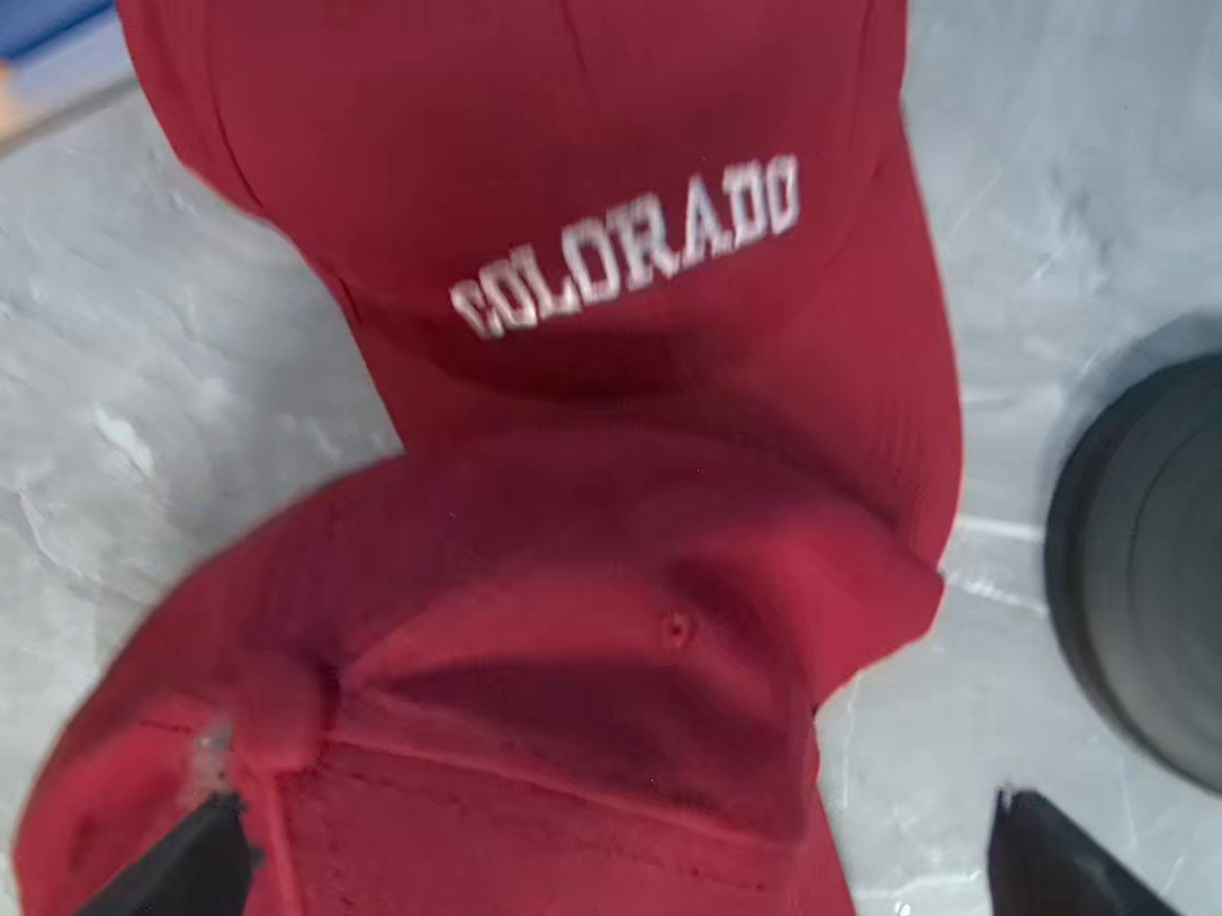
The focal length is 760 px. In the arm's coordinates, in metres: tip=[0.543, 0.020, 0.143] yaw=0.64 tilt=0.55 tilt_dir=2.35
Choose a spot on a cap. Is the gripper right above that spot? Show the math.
Cap: pixel (511, 663)
Spot straight below the gripper: (637, 756)
Gap right in the image ≈ -0.020 m
Gap up in the image ≈ 0.014 m
Image right, in the arm's axes = (cos(yaw), sin(yaw)) = (cos(0.64), sin(0.64)) = (0.802, 0.597)
Image up, in the arm's axes = (-sin(yaw), cos(yaw)) = (-0.597, 0.802)
Move = gap right * image right + gap up * image up = -0.020 * (0.802, 0.597) + 0.014 * (-0.597, 0.802) = (-0.024, -0.001) m
Goal = tip + move = (0.543, 0.020) + (-0.024, -0.001) = (0.519, 0.019) m
Distance to move = sqrt((-0.024)^2 + (-0.001)^2) = 0.024 m
Lined up (within 0.02 m)? 0.024 >= 0.02, so no
